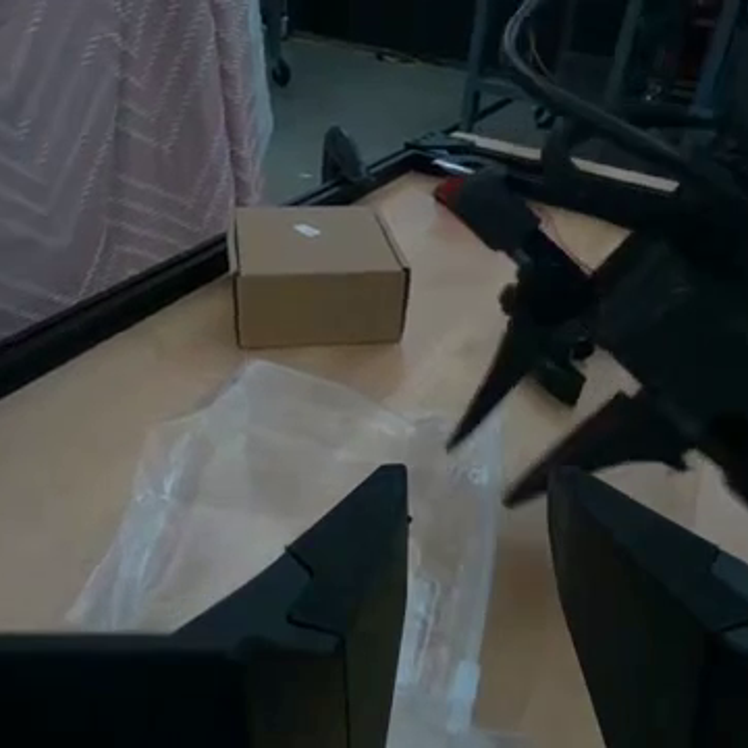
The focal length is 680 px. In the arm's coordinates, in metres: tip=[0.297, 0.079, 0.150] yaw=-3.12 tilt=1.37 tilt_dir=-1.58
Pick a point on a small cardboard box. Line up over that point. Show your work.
Small cardboard box: at (314, 275)
Where the gripper would land: below the image
Gap right in the image ≈ -0.059 m
Gap up in the image ≈ 0.281 m
Image right, in the arm's axes = (cos(yaw), sin(yaw)) = (cos(-3.12), sin(-3.12)) = (-1.000, -0.022)
Image up, in the arm's axes = (-sin(yaw), cos(yaw)) = (0.022, -1.000)
Move = gap right · image right + gap up · image up = -0.059 · (-1.000, -0.022) + 0.281 · (0.022, -1.000) = (0.065, -0.280) m
Goal = tip + move = (0.297, 0.079) + (0.065, -0.280) = (0.362, -0.201) m
Distance to move = √(0.065² + (-0.280)²) = 0.287 m
Lined up already (within 0.02 m)? 0.287 ≥ 0.02, so no
